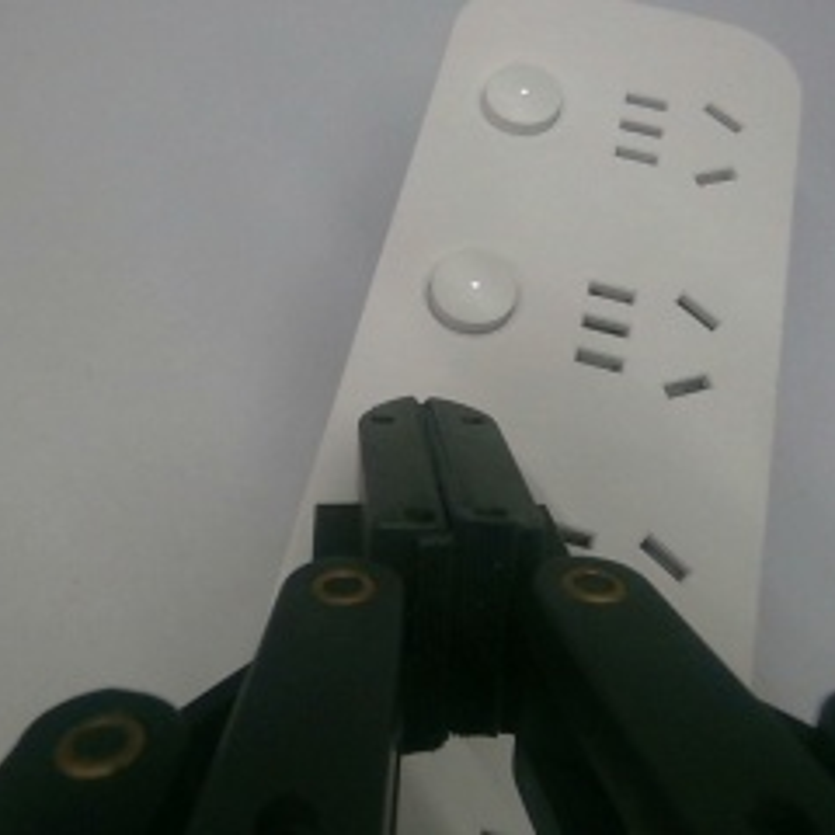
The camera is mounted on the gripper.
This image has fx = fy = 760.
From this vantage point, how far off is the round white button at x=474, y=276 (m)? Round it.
0.12 m
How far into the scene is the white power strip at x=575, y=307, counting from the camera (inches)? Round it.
5 in
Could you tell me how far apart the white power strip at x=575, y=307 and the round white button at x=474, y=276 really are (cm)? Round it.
2 cm
